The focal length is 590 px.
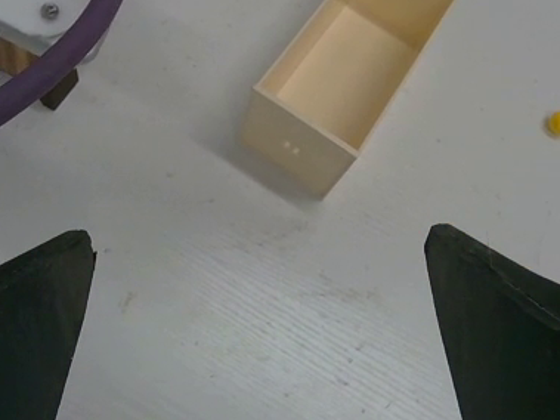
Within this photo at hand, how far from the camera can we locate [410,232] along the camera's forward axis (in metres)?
0.409

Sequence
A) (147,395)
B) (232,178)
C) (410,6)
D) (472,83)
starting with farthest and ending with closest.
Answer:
(472,83) > (410,6) > (232,178) > (147,395)

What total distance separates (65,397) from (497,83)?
15.26 inches

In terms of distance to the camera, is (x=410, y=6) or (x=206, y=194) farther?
(x=410, y=6)

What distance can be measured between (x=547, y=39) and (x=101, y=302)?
0.424 m

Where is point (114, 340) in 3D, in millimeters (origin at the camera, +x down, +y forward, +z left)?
(76, 345, 96)

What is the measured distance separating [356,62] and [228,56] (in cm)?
9.9

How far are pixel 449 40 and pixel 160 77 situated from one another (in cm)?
24.0

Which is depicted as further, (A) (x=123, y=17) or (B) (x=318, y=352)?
(A) (x=123, y=17)

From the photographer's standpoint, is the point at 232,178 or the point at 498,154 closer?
the point at 232,178

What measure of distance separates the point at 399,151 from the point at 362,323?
5.12 inches

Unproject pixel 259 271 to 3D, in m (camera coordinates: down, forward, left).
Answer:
(0.039, 0.377, 0.013)

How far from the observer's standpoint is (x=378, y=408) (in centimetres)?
36.5

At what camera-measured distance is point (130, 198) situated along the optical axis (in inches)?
14.75

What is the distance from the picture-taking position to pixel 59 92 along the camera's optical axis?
14.80 inches

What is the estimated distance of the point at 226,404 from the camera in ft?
1.139

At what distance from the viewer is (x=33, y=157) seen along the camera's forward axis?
0.370 m

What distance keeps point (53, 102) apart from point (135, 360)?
173 millimetres

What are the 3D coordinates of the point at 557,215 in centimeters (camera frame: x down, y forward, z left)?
(0.4, 44.1, -21.0)

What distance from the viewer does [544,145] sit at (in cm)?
46.0

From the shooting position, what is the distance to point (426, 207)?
41.8cm

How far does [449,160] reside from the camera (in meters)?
0.436

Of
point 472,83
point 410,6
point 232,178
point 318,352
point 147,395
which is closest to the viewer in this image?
point 147,395
